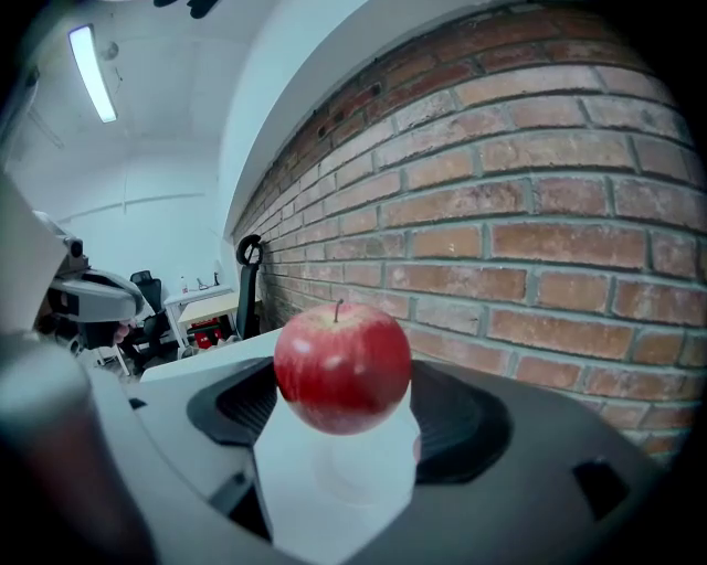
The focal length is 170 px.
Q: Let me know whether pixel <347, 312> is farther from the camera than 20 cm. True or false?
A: False.
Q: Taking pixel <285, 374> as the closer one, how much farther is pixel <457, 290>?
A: 16.1 cm.
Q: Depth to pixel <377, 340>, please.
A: 6.9 cm.
